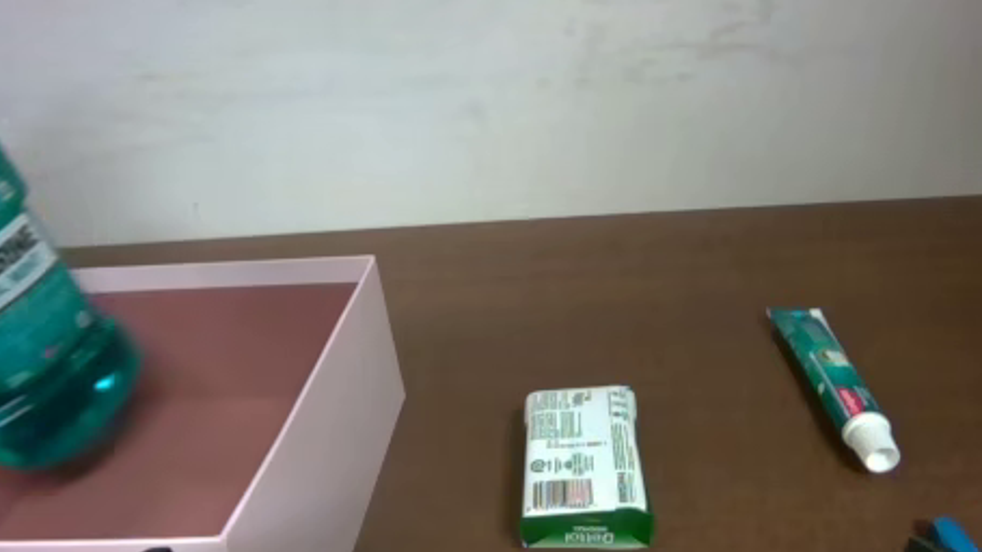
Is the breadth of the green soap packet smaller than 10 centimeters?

yes

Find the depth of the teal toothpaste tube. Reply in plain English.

41.1 centimeters from the camera.

